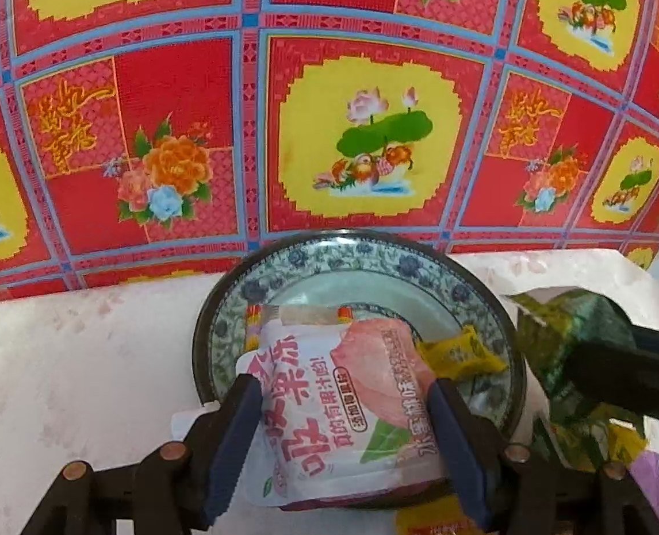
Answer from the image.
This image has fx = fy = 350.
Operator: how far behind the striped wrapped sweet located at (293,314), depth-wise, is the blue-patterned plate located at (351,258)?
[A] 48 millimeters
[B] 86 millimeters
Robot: B
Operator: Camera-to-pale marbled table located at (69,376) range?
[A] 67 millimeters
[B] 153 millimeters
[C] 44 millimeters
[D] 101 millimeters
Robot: B
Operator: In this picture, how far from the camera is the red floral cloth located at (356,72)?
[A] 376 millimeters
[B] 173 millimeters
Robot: B
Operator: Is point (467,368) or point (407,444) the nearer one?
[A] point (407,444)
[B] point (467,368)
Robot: A
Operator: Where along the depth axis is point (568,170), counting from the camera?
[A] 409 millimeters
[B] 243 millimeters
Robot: B
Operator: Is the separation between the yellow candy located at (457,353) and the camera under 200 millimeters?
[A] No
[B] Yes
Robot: B
